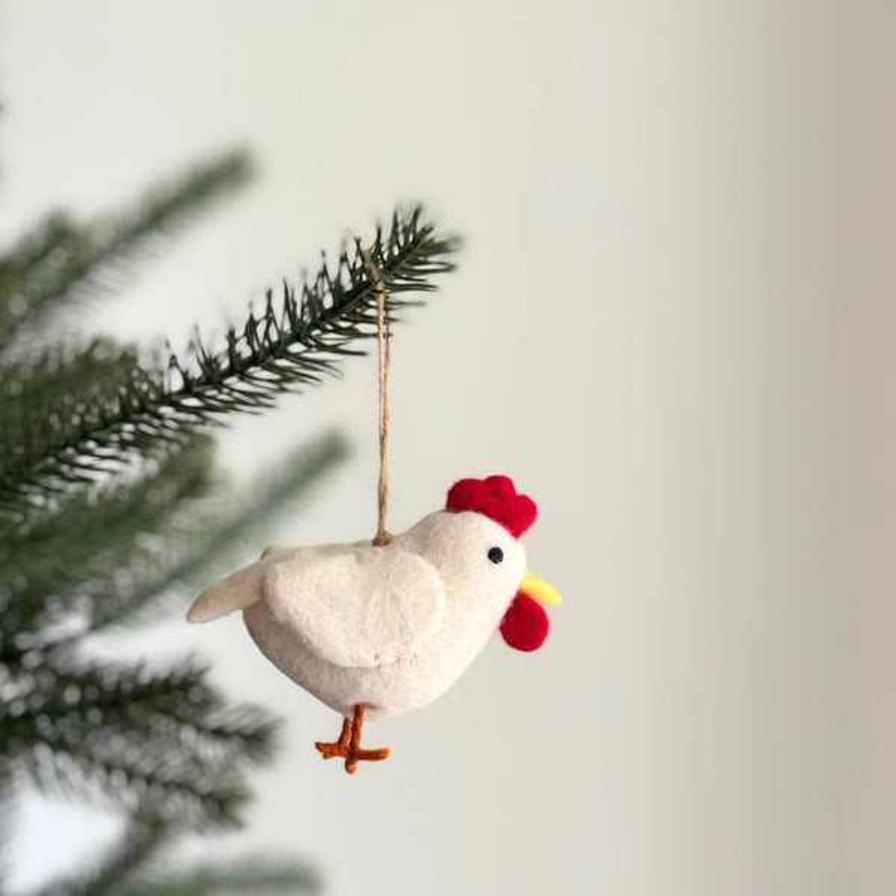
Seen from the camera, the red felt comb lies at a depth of 475mm.
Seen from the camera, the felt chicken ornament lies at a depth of 445mm.
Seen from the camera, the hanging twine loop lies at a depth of 475mm.
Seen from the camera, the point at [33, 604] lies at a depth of 392mm.
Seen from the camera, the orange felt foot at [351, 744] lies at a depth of 463mm.
